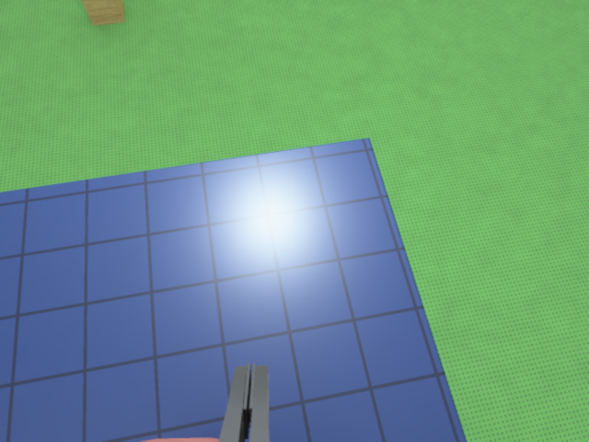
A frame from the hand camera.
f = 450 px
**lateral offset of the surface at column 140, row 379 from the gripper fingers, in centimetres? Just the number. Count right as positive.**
-8.8

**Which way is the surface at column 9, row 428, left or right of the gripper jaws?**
left

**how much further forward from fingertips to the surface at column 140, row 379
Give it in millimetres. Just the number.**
130

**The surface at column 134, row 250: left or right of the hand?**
left

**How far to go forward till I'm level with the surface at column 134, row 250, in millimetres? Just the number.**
201

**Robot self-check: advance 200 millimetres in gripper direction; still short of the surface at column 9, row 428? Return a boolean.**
false

